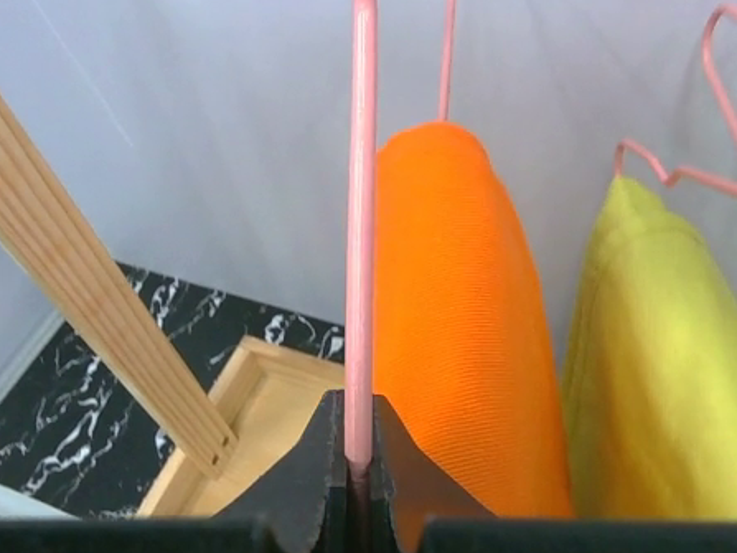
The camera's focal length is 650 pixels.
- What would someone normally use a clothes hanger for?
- It's used to hang up clothes so they can dry or be stored without creasing.
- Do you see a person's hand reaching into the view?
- No, there isn't a hand anywhere in view.
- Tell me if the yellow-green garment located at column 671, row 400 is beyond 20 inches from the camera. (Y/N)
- N.
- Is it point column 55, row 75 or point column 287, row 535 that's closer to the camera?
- Point column 287, row 535.
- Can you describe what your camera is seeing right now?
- An orange fabric item and a yellow-green one hang from pink hangers in front of a plain pale grey wall. On the left, light wooden bars slope down to a wooden base on a black floor with white marbling. Dark gripper parts show at the bottom, with a pink rod running up the middle of the view.
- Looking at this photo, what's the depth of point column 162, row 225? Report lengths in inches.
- Roughly 28.6 inches.
